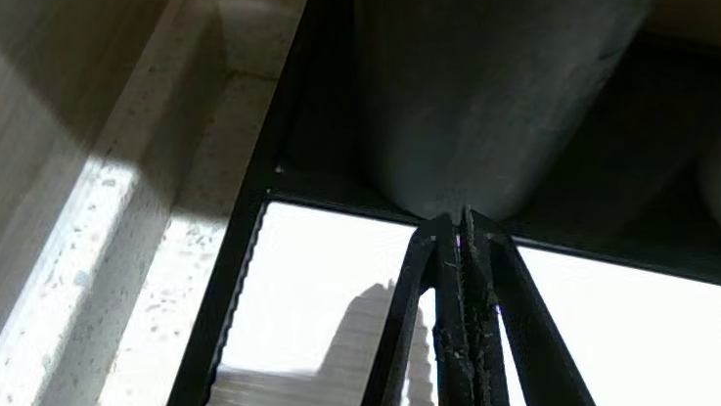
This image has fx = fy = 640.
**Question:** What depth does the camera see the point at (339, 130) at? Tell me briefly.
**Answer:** The point at (339, 130) has a depth from the camera of 208 mm.

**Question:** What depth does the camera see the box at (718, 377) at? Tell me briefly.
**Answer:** The box at (718, 377) has a depth from the camera of 165 mm.

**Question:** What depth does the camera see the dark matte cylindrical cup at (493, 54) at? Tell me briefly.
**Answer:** The dark matte cylindrical cup at (493, 54) has a depth from the camera of 138 mm.

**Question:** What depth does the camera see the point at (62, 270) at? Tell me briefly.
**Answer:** The point at (62, 270) has a depth from the camera of 193 mm.

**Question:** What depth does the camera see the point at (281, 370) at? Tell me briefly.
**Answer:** The point at (281, 370) has a depth from the camera of 163 mm.

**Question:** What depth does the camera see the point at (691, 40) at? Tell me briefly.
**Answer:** The point at (691, 40) has a depth from the camera of 243 mm.

